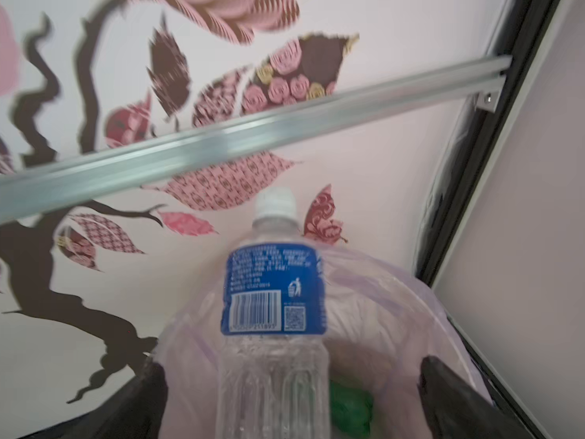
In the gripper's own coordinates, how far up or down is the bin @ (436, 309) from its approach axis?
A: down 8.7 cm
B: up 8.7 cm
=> A
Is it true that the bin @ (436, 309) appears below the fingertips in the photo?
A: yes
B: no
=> B
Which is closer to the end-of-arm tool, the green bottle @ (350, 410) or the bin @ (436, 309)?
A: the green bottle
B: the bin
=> B
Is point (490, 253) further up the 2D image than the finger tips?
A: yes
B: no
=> A
